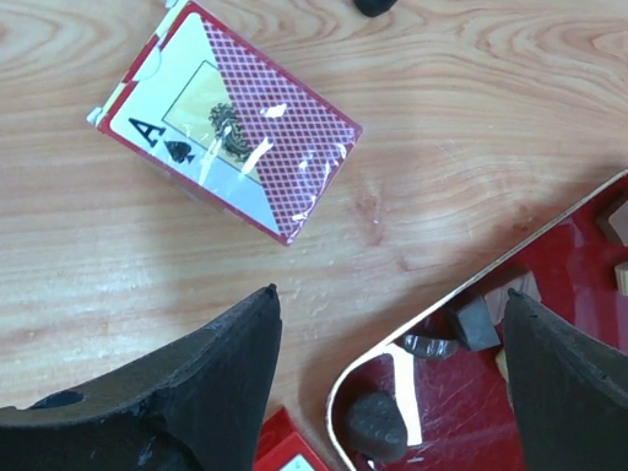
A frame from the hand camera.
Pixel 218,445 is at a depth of 10 centimetres.
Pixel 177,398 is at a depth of 8 centimetres.
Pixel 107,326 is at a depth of 24 centimetres.
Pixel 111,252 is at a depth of 24 centimetres.
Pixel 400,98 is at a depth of 27 centimetres.
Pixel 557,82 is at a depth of 29 centimetres.
